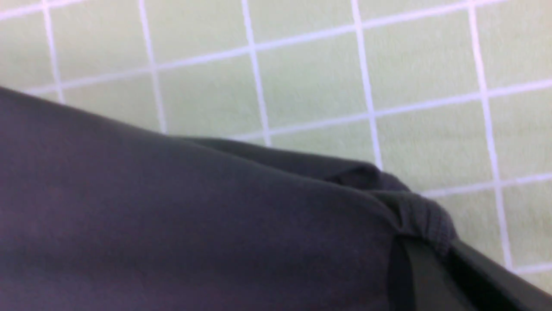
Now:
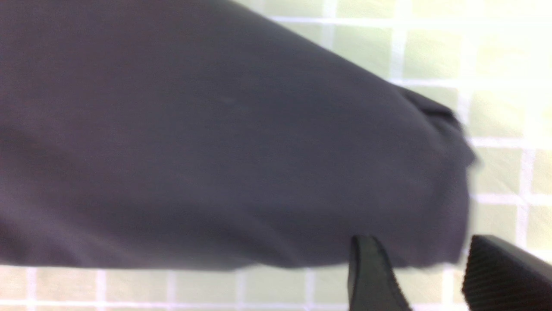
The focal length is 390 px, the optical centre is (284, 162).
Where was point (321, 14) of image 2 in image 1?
[135, 58]
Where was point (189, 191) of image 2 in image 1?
out of view
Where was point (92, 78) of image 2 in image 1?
out of view
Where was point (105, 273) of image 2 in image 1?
out of view
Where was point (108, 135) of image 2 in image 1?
out of view
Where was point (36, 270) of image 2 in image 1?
out of view
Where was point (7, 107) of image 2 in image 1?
out of view
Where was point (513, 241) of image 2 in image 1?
out of view
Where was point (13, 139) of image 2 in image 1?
out of view
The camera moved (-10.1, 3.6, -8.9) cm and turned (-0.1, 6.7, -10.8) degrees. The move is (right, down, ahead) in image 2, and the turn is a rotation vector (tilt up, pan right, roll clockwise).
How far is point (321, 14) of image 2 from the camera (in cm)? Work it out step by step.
In image 1: (135, 58)
Lens distortion: small
Corrected for the turn = (135, 58) rotated by (0.1, -6.7, 10.8) degrees = (104, 20)
Parallax in x = 104 − 321 = -217 px
Pixels from centre = 104 − 284 = -180 px
Depth = (focal length × move right − pixels from centre × move ahead) / parallax = (390 × (-10.1) − (-180) × (-8.9)) / (-217) = (-3939 − 1602) / (-217) = -5541 / (-217) = 25.5 cm
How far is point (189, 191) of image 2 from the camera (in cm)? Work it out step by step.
In image 1: out of view, so can't triangulate
Depth ≈ 26.3 cm
